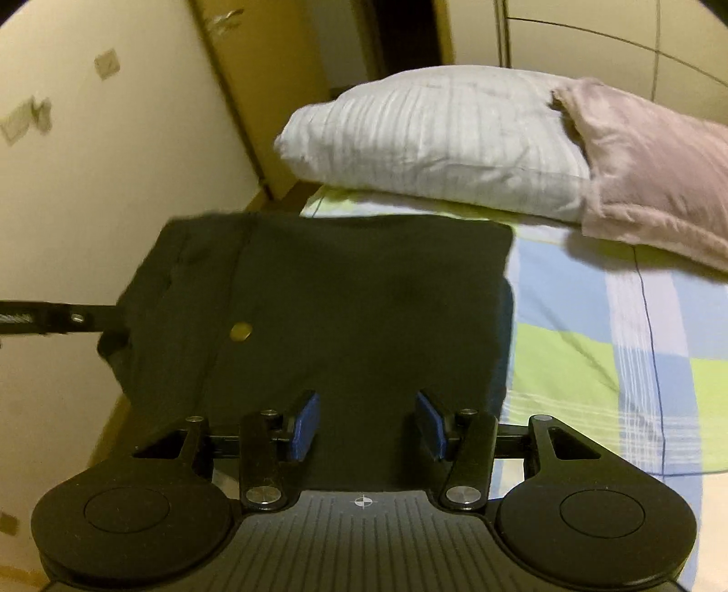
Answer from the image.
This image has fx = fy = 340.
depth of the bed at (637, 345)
339 millimeters, roughly.
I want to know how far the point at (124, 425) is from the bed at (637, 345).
roughly 1486 millimeters
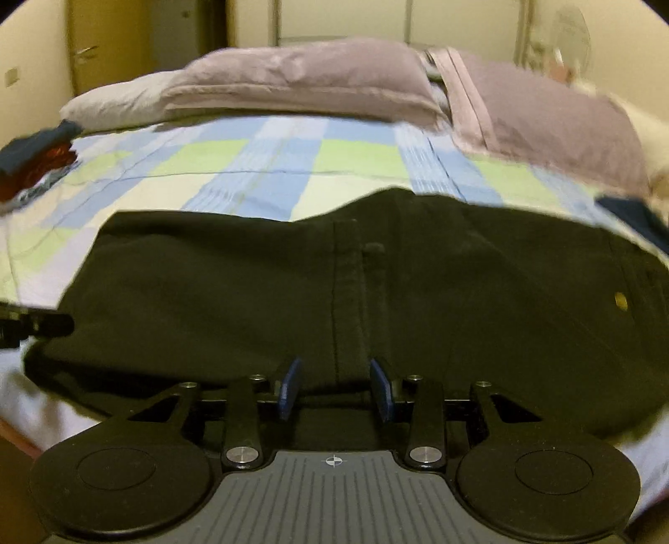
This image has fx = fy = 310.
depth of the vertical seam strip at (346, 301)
196 millimeters, roughly.
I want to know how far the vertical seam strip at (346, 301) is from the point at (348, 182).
roughly 282 millimeters
